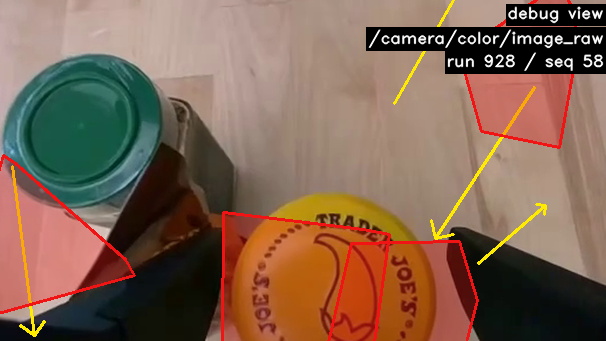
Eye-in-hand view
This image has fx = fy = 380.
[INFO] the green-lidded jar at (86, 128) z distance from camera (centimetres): 10.0
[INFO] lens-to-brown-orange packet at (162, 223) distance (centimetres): 10.0
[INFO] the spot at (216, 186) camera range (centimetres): 16.8
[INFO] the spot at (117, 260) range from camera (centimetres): 8.5
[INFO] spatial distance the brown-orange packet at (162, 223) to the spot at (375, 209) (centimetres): 5.6
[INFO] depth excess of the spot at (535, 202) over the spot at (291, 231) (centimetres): 10.7
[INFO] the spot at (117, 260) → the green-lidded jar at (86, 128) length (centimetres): 3.8
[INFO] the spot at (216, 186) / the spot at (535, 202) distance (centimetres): 16.2
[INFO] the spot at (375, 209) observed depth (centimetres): 9.2
